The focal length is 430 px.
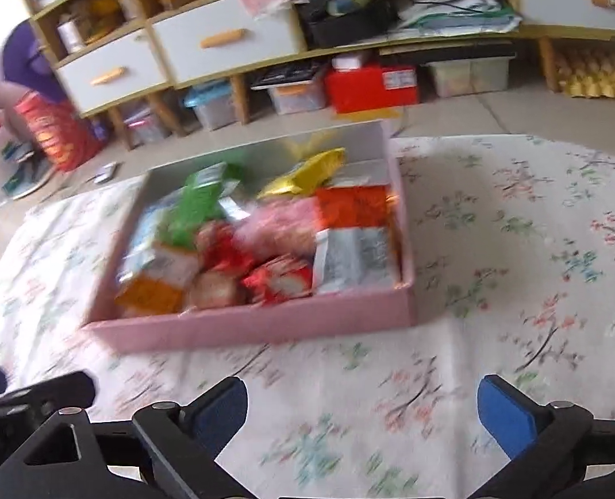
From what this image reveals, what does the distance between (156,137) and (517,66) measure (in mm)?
1118

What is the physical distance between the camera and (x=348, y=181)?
34.9 centimetres

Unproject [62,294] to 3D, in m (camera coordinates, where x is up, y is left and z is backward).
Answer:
(-0.043, 0.267, -0.409)

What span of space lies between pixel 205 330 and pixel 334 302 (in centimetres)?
9.6

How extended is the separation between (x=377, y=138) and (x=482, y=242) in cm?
14.4

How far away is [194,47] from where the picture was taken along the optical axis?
3.337 ft

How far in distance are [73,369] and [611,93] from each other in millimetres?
1248

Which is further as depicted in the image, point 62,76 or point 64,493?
point 62,76

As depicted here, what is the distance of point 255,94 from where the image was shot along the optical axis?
120.5 centimetres

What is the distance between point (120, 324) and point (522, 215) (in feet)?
1.051

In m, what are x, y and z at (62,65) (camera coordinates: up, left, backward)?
(0.569, 0.767, -1.080)

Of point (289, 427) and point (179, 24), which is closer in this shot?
point (289, 427)

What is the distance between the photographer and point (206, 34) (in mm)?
983

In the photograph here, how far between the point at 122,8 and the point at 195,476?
1405 millimetres

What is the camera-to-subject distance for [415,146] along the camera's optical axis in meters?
0.408

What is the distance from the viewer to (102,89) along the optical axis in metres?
1.144

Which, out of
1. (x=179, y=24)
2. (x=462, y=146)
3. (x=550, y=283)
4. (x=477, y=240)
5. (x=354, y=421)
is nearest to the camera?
(x=354, y=421)

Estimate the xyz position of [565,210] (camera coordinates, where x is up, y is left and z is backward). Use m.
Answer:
(0.035, -0.208, -0.304)

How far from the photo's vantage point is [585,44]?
971 millimetres

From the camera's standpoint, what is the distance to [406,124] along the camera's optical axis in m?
0.993

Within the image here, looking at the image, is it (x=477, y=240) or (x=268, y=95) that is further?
(x=268, y=95)

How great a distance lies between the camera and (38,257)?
1.564ft

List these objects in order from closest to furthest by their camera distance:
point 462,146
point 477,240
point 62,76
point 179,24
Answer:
1. point 477,240
2. point 462,146
3. point 179,24
4. point 62,76
